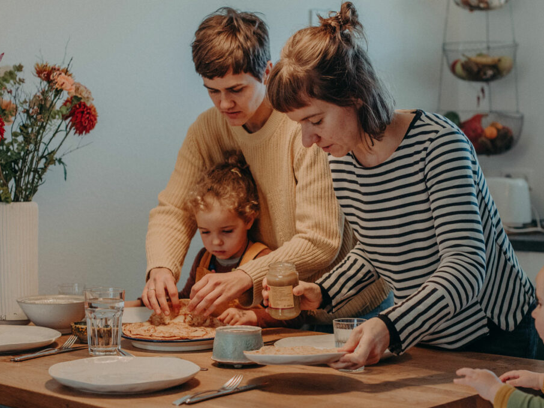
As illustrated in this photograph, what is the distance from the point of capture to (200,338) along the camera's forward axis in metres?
1.49

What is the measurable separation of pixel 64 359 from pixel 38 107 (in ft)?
2.33

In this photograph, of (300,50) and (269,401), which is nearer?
(269,401)

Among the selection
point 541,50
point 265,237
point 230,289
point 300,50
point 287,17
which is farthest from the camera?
point 541,50

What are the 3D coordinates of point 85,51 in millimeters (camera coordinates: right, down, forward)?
(-552, -450, 2199)

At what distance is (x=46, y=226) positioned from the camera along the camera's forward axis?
2.14m

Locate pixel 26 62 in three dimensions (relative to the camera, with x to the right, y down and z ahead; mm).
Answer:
(-681, -394, 2068)

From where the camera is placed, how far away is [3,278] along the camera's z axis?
186cm

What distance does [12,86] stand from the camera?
2.01 m

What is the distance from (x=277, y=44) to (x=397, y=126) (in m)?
1.39

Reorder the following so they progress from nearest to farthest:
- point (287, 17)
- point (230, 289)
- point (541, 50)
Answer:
point (230, 289) → point (287, 17) → point (541, 50)

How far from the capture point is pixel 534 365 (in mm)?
1341

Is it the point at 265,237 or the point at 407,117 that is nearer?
the point at 407,117

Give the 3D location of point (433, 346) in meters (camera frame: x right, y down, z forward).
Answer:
(0.34, 0.30, 1.52)

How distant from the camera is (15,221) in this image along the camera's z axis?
1.85m

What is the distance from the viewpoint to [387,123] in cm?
142

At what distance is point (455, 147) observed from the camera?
1.36 meters

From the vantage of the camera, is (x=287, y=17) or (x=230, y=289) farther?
(x=287, y=17)

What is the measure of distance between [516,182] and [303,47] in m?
2.09

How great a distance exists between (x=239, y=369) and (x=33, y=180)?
86 cm

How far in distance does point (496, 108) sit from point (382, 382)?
251 cm

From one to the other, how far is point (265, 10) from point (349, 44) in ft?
4.60

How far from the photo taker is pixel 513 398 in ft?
3.43
